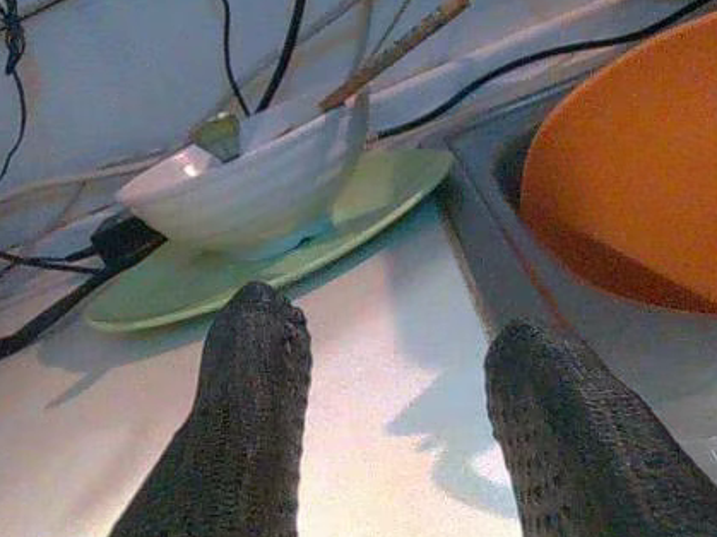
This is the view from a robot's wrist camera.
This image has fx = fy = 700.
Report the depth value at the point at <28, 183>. About 57.0 cm.
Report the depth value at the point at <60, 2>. About 52.2 cm.
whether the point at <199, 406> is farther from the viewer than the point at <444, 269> No.
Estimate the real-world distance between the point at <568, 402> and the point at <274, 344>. About 3.7 cm.
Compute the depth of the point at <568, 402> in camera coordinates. About 7.3 cm.
